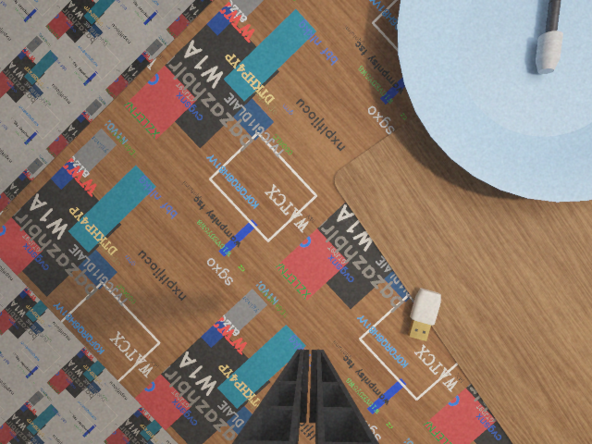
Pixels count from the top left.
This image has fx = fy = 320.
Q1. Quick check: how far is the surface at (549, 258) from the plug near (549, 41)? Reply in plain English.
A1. A straight line from the surface at (549, 258) to the plug near (549, 41) would be 13.7 cm long.

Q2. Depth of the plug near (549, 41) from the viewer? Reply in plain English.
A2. The plug near (549, 41) has a depth from the camera of 18.2 cm.

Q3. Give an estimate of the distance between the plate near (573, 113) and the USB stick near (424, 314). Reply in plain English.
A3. In the real scene, the plate near (573, 113) and the USB stick near (424, 314) are separated by 16.2 cm, point to point.

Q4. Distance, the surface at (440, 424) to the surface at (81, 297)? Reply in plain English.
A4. The actual distance between the surface at (440, 424) and the surface at (81, 297) is close to 26.7 cm.

